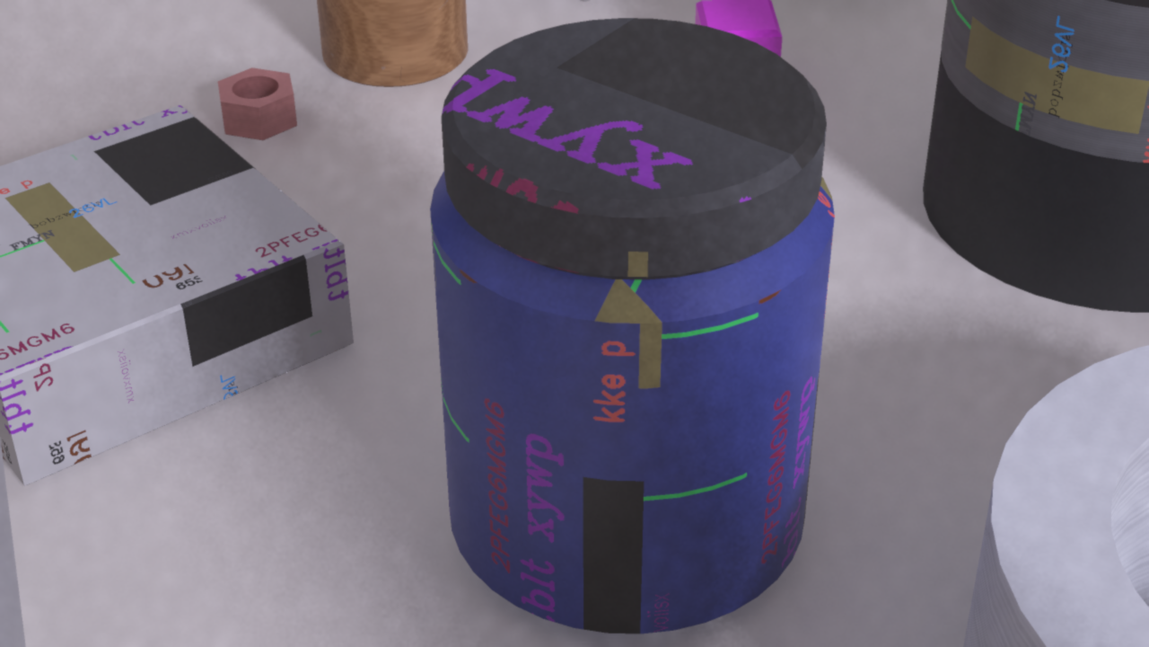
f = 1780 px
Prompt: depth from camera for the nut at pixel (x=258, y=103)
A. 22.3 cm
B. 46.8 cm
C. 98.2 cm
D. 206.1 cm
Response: B

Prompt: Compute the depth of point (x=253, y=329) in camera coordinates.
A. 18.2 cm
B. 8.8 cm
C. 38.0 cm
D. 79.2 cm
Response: C

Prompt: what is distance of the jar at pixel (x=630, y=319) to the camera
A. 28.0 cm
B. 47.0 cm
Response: A

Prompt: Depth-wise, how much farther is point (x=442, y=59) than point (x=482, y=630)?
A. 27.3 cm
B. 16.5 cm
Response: B

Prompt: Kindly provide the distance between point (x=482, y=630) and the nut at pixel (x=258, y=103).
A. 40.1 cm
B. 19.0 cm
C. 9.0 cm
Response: B

